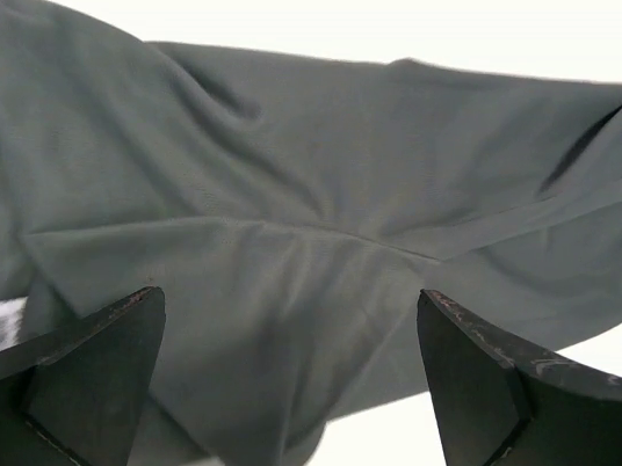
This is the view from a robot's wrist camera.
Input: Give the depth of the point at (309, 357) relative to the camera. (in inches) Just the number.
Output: 8.9
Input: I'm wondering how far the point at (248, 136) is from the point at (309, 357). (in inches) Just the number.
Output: 4.4
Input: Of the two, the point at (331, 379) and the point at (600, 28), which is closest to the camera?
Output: point at (331, 379)
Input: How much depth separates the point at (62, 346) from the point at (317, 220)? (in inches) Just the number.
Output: 5.2
